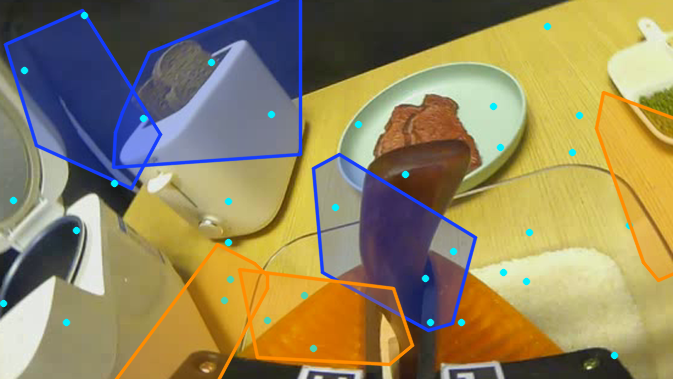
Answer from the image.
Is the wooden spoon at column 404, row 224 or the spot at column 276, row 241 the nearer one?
the wooden spoon at column 404, row 224

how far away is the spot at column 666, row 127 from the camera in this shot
approx. 246 millimeters

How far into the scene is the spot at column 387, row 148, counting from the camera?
approx. 426 millimeters

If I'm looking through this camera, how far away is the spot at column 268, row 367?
approx. 83 millimeters

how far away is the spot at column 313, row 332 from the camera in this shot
approx. 107 millimeters

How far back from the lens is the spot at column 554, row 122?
approx. 345 millimeters

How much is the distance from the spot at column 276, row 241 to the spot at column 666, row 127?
approx. 416 millimeters

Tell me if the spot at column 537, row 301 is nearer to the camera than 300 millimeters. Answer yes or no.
yes

